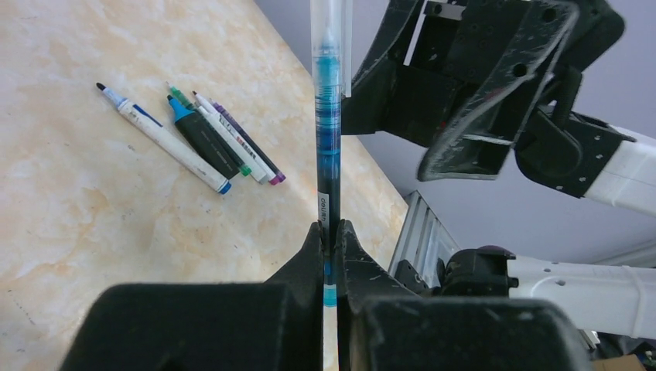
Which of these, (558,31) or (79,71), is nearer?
(558,31)

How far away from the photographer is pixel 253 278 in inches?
12.24

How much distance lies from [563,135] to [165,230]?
323 millimetres

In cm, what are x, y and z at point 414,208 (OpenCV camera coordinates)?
(15.8, 4.5, 65.4)

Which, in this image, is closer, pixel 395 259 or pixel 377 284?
pixel 377 284

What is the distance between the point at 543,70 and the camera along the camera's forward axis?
187 millimetres

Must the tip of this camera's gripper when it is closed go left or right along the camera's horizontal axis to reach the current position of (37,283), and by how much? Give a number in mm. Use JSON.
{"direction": "left", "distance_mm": 177}

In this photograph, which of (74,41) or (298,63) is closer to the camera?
(74,41)

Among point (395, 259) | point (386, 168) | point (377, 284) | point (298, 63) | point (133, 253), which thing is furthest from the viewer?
point (386, 168)

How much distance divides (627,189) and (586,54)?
0.377 ft

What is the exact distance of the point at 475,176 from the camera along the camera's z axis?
20.0 centimetres

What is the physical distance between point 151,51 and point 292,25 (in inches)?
12.50

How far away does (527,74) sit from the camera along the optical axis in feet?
0.58

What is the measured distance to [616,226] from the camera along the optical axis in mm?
589

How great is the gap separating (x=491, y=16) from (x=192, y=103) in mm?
291

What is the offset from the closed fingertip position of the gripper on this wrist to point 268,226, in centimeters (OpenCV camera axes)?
(-6.9, 2.4, 20.5)

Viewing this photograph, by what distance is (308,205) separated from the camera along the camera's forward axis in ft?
1.38

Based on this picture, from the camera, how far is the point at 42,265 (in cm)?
20.3

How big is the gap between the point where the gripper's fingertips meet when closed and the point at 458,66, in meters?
0.14

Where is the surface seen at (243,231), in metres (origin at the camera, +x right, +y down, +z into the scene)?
(-0.088, 0.045, 0.327)

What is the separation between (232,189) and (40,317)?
0.586 ft

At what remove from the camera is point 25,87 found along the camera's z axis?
0.24 meters

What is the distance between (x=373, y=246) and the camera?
482 mm

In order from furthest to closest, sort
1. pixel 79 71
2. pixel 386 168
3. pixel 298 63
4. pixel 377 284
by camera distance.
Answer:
1. pixel 386 168
2. pixel 298 63
3. pixel 79 71
4. pixel 377 284

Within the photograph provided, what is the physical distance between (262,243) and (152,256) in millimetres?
108

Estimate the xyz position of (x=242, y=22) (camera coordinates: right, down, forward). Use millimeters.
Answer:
(-139, -250, 508)

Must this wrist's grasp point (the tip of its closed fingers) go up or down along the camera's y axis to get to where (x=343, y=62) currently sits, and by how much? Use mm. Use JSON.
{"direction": "up", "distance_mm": 64}
